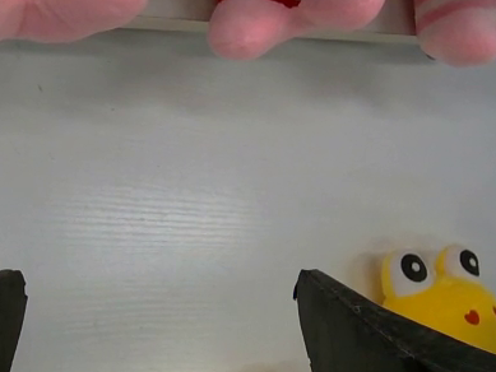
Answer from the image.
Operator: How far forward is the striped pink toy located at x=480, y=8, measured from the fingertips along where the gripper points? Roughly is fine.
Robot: Around 9 inches forward.
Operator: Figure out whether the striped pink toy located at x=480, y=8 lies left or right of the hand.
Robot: For the striped pink toy located at x=480, y=8, it's right.
